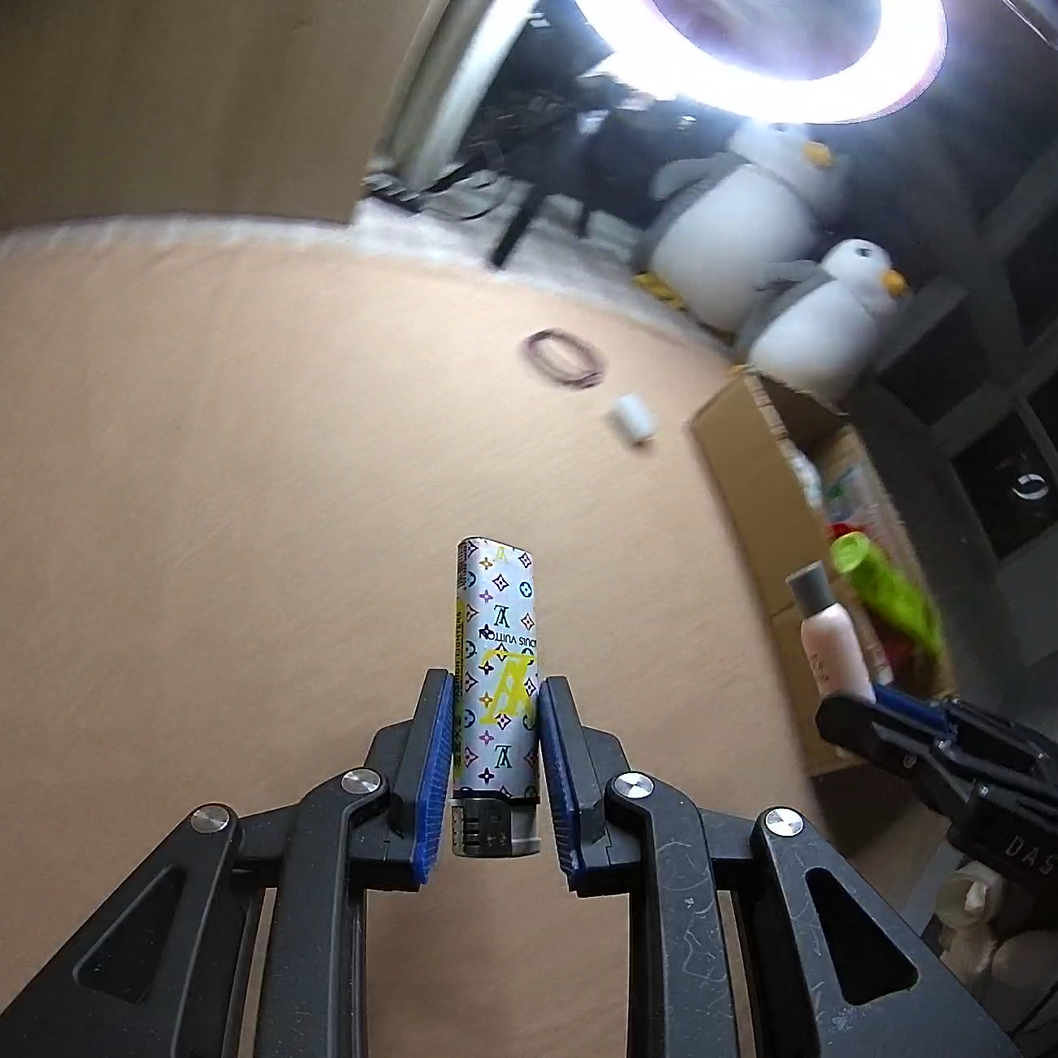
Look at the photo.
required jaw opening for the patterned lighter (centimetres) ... 2.0
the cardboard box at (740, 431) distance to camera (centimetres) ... 28.7
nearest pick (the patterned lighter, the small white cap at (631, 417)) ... patterned lighter
